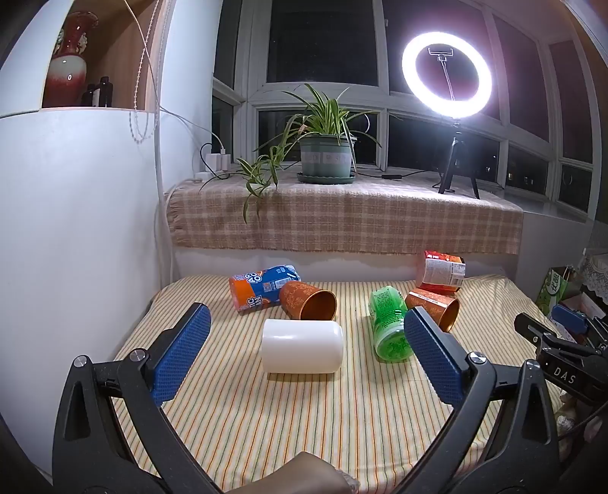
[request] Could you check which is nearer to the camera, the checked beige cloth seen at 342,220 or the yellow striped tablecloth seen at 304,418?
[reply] yellow striped tablecloth
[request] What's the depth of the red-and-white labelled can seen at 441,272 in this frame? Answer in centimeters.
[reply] 41
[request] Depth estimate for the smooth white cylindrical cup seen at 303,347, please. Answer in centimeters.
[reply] 25
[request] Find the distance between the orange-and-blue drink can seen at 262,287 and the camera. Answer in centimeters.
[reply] 39
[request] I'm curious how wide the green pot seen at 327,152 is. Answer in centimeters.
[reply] 13
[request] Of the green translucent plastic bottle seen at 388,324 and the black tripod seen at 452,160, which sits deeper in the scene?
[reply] black tripod
